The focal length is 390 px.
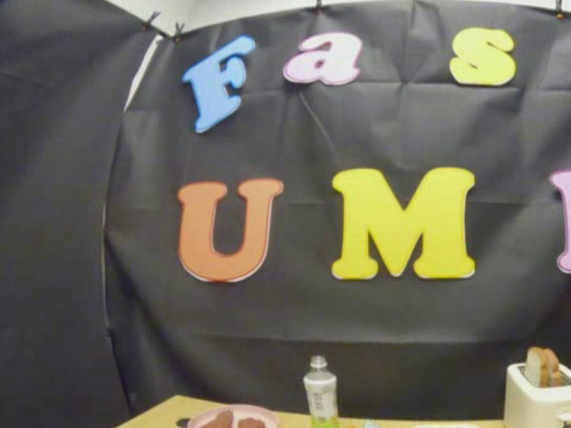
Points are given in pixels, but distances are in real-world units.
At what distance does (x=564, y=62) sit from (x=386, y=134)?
1.926 feet

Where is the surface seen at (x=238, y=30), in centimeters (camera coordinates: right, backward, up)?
(-25.9, -123.5, 73.3)

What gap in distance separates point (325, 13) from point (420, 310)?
109.8 centimetres

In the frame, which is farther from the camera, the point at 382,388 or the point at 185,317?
the point at 185,317

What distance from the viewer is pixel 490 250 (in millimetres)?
812

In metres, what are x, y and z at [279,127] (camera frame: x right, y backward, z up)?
(-0.035, -1.069, 0.272)

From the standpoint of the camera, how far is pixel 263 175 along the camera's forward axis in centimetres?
105.0

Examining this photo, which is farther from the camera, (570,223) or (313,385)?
(570,223)

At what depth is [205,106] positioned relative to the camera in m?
1.176

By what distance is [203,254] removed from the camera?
41.63 inches

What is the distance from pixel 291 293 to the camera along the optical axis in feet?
3.134

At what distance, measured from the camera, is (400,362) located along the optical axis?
0.823 m

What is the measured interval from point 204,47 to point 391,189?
0.934m

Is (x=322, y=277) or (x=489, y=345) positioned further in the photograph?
(x=322, y=277)

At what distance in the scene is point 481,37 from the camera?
94.4cm

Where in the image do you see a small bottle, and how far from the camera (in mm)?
(320,394), 636 mm

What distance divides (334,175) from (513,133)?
47.3cm

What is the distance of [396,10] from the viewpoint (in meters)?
1.056
